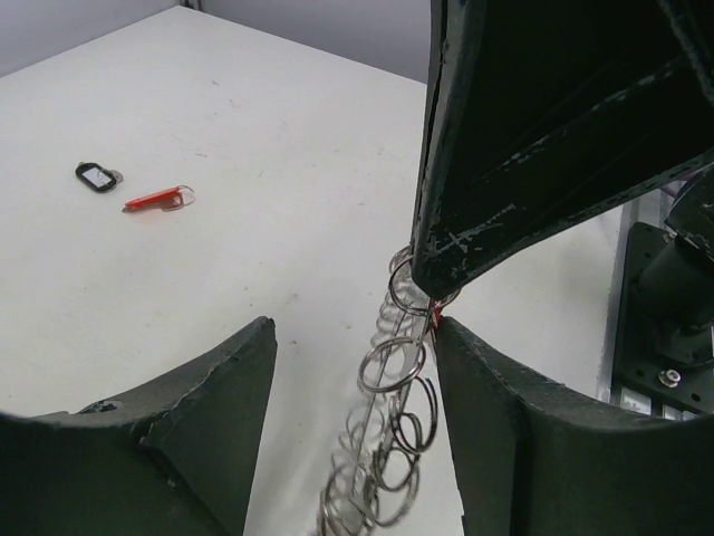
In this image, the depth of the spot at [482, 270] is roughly 12 centimeters.
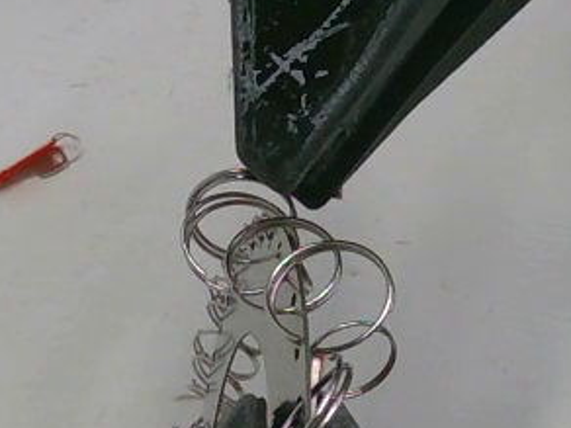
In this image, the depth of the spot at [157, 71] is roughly 51 centimeters.
